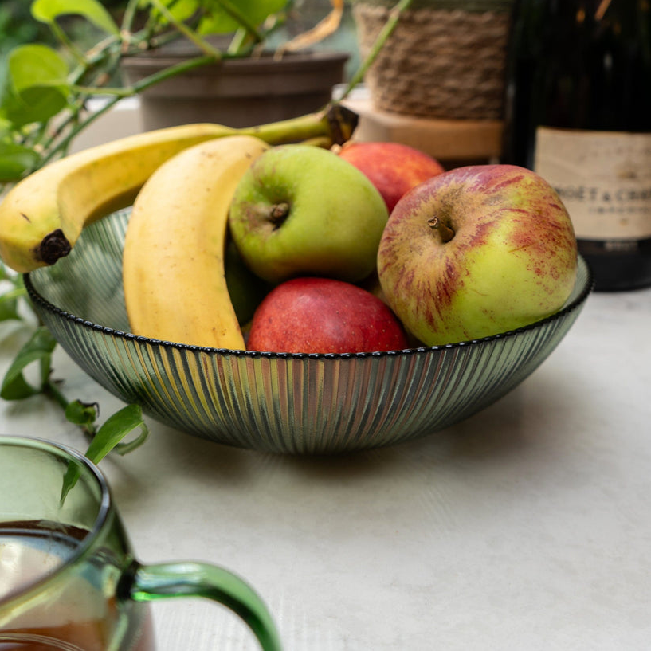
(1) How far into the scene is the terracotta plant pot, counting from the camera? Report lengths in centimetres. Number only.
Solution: 73.4
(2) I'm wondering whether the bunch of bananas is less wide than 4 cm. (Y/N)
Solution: N.
